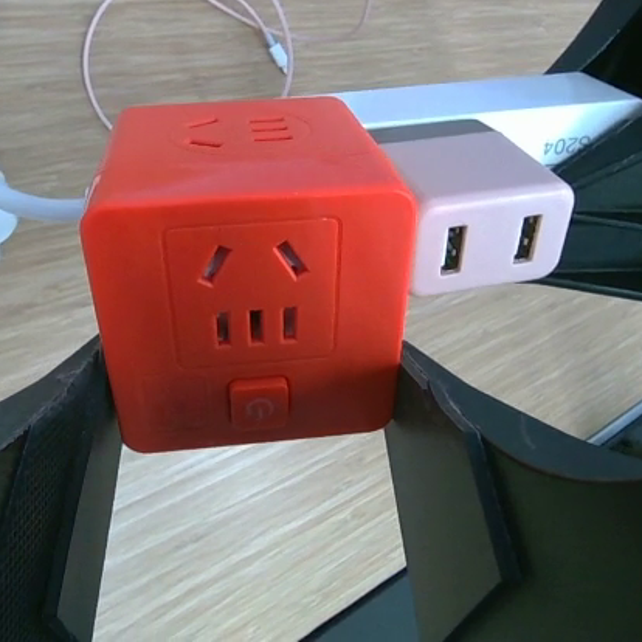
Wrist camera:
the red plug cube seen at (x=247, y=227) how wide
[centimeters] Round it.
Probably around 6 centimeters.
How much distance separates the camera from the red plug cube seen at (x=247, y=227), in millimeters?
The depth is 101 millimeters.
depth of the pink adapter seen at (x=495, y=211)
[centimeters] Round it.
It's roughly 13 centimeters from the lens.
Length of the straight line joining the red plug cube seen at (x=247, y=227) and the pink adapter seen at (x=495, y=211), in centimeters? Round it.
Straight line: 6 centimeters.
